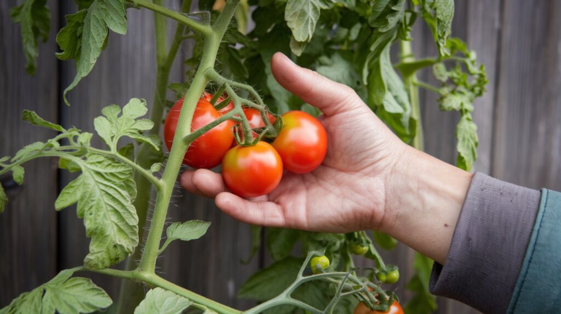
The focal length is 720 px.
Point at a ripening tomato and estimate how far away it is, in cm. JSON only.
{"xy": [206, 141], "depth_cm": 50.6}
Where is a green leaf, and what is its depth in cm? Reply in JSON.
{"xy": [103, 208], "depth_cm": 41.9}
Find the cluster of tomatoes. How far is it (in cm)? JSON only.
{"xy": [252, 158], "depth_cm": 50.7}
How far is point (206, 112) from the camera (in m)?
0.50
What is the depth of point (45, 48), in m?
0.64
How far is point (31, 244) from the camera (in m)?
0.64
